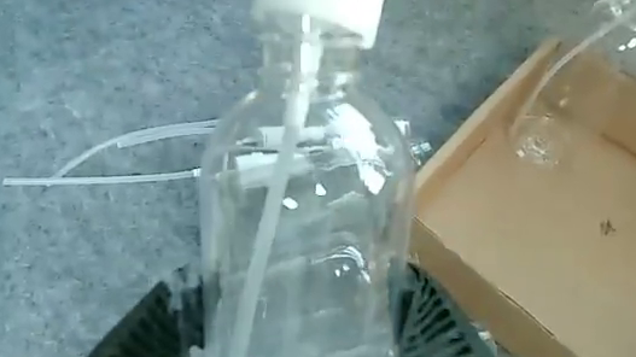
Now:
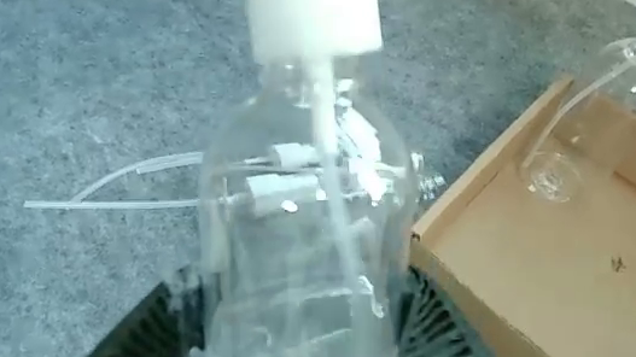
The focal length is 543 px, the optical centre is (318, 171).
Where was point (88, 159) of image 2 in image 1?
[68, 134]
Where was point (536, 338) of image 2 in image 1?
[525, 302]
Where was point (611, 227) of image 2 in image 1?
[600, 190]
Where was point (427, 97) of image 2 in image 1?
[415, 62]
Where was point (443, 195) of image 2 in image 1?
[430, 161]
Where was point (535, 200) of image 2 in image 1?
[523, 165]
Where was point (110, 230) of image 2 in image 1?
[93, 206]
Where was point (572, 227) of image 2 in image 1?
[561, 191]
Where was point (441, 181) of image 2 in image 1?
[427, 147]
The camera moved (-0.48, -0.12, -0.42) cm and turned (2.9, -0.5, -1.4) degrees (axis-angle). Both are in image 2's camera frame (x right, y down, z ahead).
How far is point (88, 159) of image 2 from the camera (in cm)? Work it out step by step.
Same point in image 1: (68, 134)
Lens distortion: small
Corrected for the turn = (68, 134) rotated by (-2.9, 0.5, 1.4) degrees = (75, 156)
Parallax in x = 75 - 88 = -13 px
Pixels from centre = 75 - 318 = -243 px
Depth = (focal length * move right - pixels from centre * move ahead) / parallax = (543 * (-0.48) - (-243) * (-0.42)) / (-13) = (-260.64 - 102.06) / (-13) = -362.7 / (-13) = 27.9 cm
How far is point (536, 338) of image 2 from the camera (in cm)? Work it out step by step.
Same point in image 1: (525, 302)
Lens distortion: small
Corrected for the turn = (525, 302) rotated by (-2.9, 0.5, 1.4) degrees = (530, 337)
Parallax in x = 530 - 536 = -6 px, too small to triangulate
Depth ~ 25.4 cm
